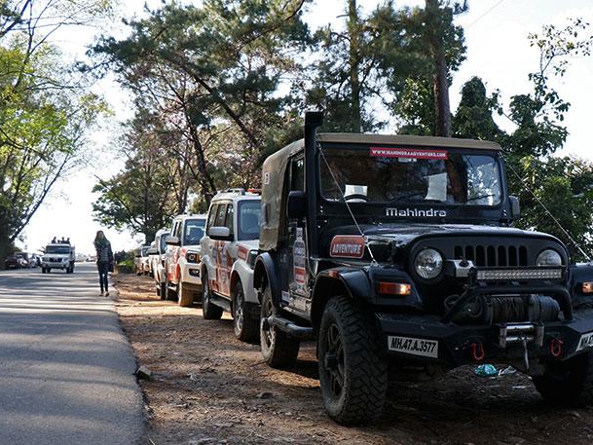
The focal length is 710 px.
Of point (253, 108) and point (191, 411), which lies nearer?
point (191, 411)

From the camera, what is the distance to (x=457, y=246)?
5.25m

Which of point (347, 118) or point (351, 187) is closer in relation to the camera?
point (351, 187)

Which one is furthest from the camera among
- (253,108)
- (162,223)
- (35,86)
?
(162,223)

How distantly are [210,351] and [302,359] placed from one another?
1.27 m

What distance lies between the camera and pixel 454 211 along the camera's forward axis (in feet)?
21.6

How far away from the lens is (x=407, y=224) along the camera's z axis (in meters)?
6.26

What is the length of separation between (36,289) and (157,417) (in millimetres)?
17815

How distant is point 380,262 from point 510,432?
1632mm

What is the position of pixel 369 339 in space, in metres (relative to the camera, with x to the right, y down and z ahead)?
(0.54, 0.86, 5.22)

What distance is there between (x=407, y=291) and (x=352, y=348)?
59cm

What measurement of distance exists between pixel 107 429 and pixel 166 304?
12022 mm

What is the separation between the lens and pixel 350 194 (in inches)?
259

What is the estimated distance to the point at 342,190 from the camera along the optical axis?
21.6 feet

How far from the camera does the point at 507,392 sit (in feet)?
22.3

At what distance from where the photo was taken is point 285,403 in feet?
20.5

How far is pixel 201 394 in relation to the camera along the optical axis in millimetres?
6548

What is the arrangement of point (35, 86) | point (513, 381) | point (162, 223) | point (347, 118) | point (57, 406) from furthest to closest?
point (162, 223)
point (35, 86)
point (347, 118)
point (513, 381)
point (57, 406)

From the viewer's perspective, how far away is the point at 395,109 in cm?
2044

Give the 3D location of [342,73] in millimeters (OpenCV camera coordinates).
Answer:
(1244, -4048, 19301)

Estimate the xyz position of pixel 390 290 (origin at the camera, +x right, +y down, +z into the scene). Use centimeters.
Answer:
(67, 48, 501)

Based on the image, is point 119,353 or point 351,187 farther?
point 119,353

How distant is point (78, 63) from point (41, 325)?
12.5 metres
